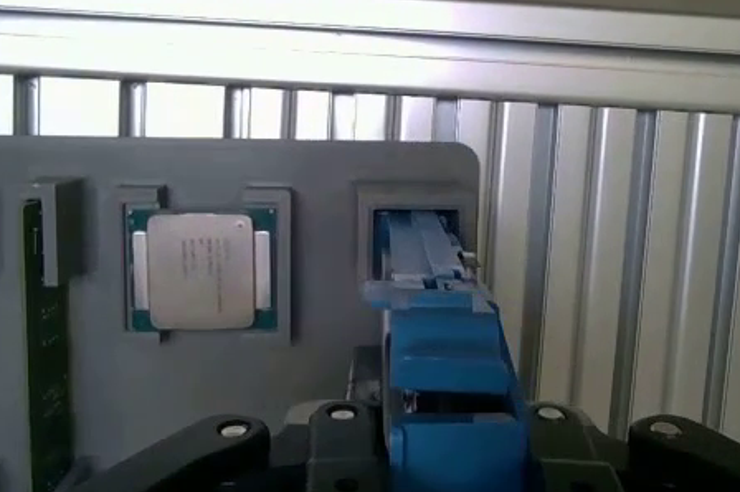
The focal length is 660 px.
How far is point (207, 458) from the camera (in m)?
0.100
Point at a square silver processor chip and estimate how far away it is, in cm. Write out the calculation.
Location: (200, 253)
Edge pixels: (201, 213), (201, 329)
Size in pixels = 329 - 213 = 116 px
True size ≈ 4.2 cm
Distance from the camera = focal length * true size / size in pixels = 660 * 4.2 / 116 = 23.9 cm
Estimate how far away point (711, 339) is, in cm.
27.5
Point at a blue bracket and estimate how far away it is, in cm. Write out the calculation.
Location: (455, 405)
Edge pixels: (386, 383), (510, 366)
Size in pixels = sqrt((510 - 386)^2 + (383 - 366)^2) = 125 px
True size ≈ 2.2 cm
Distance from the camera = focal length * true size / size in pixels = 660 * 2.2 / 125 = 11.6 cm
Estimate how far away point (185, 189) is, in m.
0.245
